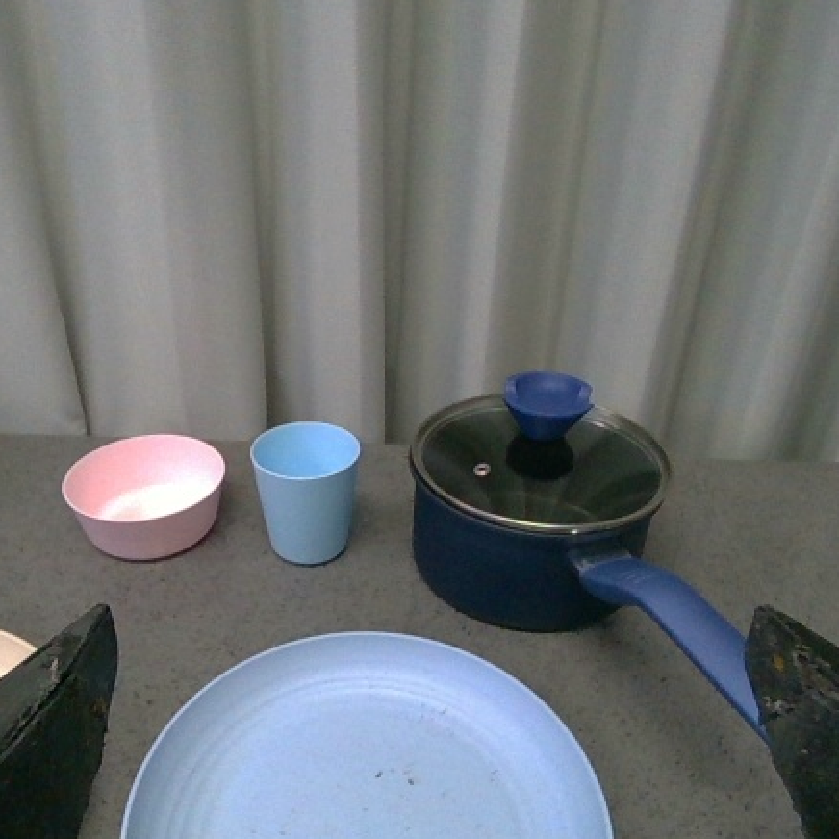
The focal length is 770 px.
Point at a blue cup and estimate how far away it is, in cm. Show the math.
Pixel: (303, 522)
Edge pixels: (305, 422), (305, 564)
Size in the image = 564 - 422 = 142 px
Actual size: about 10.6 cm
Depth = focal length * actual size / size in the image = 770 * 10.6 / 142 = 57.5 cm
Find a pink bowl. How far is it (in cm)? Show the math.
Pixel: (141, 493)
Edge pixels: (64, 497), (218, 497)
Size in the image = 218 - 64 = 154 px
Actual size: about 11.4 cm
Depth = focal length * actual size / size in the image = 770 * 11.4 / 154 = 57.0 cm
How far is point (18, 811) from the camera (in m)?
0.076
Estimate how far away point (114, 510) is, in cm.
60.6
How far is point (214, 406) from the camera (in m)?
0.699
